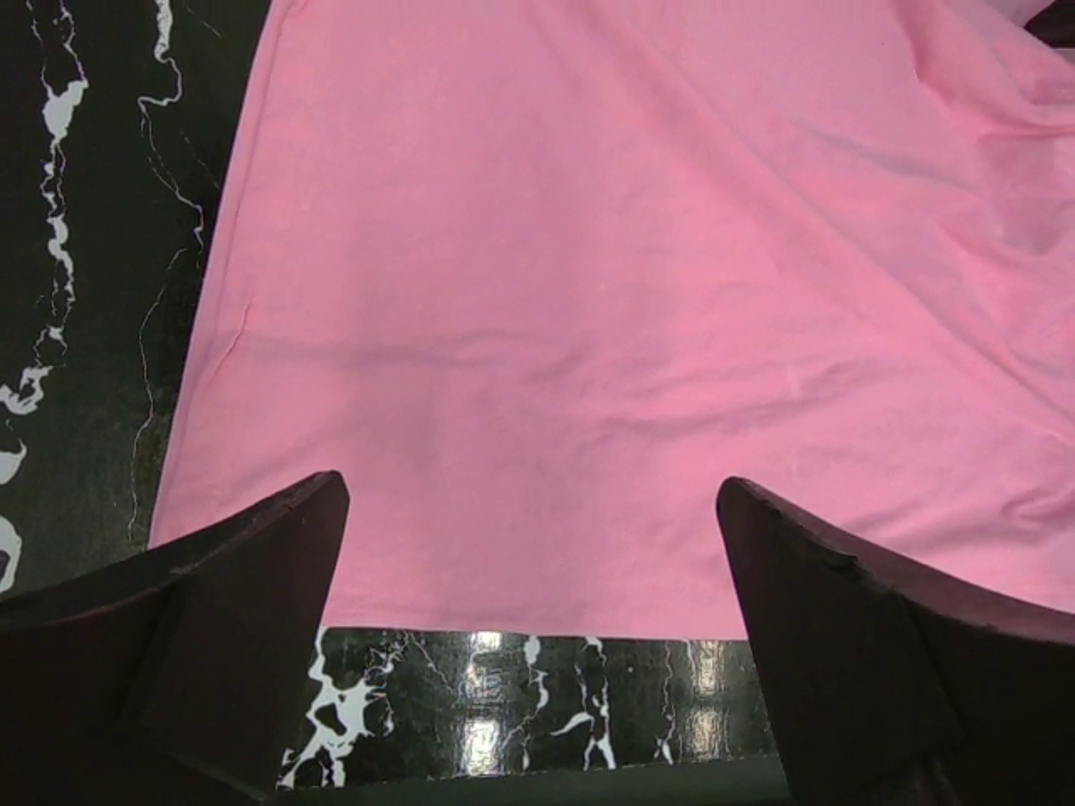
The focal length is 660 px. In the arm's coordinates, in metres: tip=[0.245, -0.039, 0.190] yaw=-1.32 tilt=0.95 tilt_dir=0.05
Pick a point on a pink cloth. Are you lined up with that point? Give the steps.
Pink cloth: at (561, 264)
Going straight down, the gripper lands at: (432, 468)
Error right in the picture ≈ 0.064 m
Error up in the picture ≈ 0.106 m
Picture right, in the arm's axes = (cos(yaw), sin(yaw)) = (cos(-1.32), sin(-1.32)) = (0.248, -0.969)
Picture up, in the arm's axes = (-sin(yaw), cos(yaw)) = (0.969, 0.248)
Move = error right · picture right + error up · picture up = 0.064 · (0.248, -0.969) + 0.106 · (0.969, 0.248) = (0.119, -0.036) m
New position = tip + move = (0.245, -0.039) + (0.119, -0.036) = (0.364, -0.075) m
Distance to move = √(0.119² + (-0.036)²) = 0.124 m
Lined up (within 0.02 m)? 0.124 ≥ 0.02, so no
